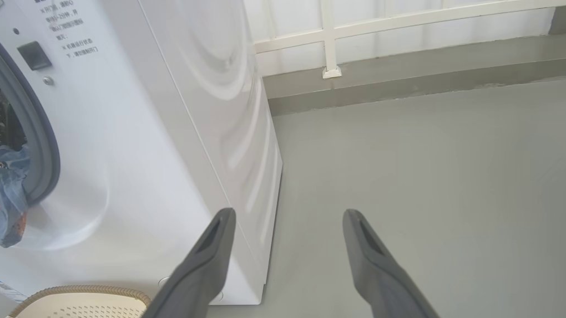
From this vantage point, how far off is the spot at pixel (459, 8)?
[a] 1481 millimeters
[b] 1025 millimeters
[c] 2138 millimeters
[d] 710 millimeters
b
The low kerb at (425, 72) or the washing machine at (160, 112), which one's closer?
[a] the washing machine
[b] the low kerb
a
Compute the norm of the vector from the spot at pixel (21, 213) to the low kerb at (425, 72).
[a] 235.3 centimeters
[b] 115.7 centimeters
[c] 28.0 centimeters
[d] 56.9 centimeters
b
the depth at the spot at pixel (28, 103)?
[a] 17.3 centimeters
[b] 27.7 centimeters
b
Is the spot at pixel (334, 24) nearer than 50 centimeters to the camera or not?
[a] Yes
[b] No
b
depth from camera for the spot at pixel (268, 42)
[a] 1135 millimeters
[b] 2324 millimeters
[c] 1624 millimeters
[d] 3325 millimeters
a
